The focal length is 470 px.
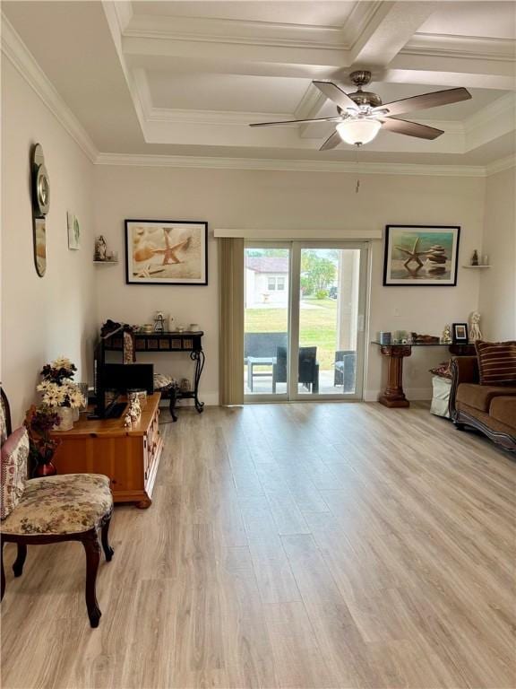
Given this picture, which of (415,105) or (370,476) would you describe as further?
(370,476)

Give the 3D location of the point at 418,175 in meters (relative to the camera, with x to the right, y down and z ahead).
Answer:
(1.98, -2.08, 5.76)

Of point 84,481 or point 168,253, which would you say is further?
point 168,253

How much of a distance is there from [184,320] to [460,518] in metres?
3.67

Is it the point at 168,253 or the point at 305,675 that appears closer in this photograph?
the point at 305,675

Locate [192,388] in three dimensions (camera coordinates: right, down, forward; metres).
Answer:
(-0.80, 0.53, 5.68)

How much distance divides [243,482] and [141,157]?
378 centimetres

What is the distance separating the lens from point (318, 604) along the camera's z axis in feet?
7.29

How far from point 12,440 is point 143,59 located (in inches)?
101

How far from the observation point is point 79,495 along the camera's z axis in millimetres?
2201

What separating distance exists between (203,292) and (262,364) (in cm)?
117

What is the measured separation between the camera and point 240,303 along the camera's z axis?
5.59 m

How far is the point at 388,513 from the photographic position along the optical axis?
3.08 metres

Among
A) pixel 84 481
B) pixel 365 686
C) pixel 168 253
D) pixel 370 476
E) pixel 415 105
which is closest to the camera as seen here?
pixel 365 686

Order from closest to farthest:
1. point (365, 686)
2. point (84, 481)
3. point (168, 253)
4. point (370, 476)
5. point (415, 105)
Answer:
point (365, 686)
point (84, 481)
point (415, 105)
point (370, 476)
point (168, 253)

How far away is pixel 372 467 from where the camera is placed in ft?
12.6

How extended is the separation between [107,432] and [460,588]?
2212mm

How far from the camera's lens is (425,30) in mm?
3072

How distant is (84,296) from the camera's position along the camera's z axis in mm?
4719

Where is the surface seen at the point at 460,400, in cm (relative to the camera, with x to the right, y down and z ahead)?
(207, 57, 477)

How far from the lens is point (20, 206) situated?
286cm

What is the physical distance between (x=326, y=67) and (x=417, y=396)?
4231 mm

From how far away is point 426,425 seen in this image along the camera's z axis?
5039 mm
